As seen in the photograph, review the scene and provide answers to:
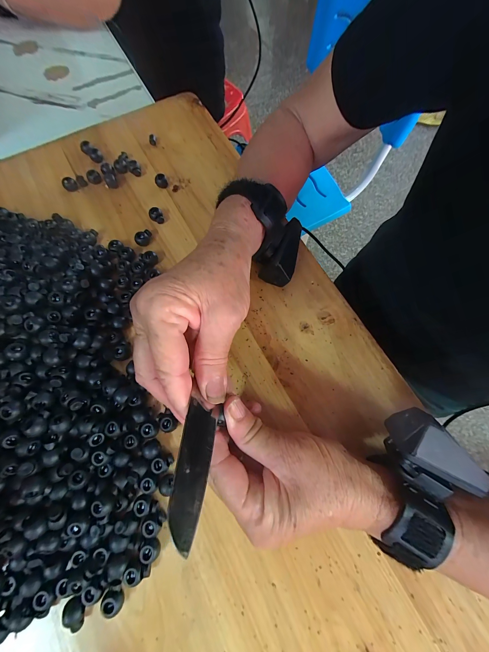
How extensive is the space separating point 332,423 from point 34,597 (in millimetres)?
266

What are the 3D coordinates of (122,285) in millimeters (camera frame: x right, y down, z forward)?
(-130, -43, 260)

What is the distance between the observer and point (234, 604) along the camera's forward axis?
0.620ft

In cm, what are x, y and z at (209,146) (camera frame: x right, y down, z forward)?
(-4.7, -24.4, 33.2)

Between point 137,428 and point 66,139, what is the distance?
1.279 feet

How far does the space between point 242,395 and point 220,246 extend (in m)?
0.14

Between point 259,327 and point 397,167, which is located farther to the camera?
point 397,167

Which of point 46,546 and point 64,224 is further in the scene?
point 64,224

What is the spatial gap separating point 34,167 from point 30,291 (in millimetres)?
209

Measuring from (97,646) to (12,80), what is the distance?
72.7 cm

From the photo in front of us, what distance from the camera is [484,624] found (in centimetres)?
18.5

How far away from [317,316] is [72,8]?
2.200ft

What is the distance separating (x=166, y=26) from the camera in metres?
0.57

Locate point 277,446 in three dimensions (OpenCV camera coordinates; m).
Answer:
(0.021, 0.077, 0.157)

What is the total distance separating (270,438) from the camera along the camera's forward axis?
0.16 meters

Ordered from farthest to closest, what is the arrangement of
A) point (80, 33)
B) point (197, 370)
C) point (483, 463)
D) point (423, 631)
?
point (483, 463)
point (80, 33)
point (423, 631)
point (197, 370)

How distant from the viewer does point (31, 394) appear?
199mm

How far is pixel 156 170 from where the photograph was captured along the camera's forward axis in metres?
0.32

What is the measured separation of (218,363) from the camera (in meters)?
0.16

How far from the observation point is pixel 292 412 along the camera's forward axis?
0.23 meters

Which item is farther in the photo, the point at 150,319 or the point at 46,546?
the point at 46,546

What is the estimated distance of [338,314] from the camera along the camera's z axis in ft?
0.85

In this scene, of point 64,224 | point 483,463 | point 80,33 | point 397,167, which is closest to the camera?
point 64,224
